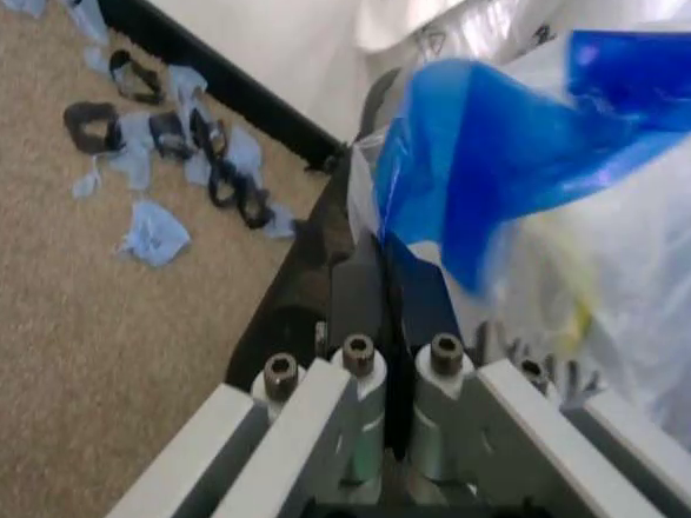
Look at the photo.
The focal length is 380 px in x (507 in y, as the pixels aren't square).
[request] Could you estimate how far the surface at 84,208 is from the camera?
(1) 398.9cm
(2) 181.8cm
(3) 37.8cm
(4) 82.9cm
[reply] 3
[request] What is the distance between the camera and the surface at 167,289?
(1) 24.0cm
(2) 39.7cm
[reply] 2
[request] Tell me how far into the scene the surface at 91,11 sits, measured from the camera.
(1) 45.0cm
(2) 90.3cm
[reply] 1
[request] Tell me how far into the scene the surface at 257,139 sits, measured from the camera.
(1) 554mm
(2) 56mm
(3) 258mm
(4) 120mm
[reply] 1
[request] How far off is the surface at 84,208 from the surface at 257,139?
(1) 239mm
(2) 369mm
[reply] 1
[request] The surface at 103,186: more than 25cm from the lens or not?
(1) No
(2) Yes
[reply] 2
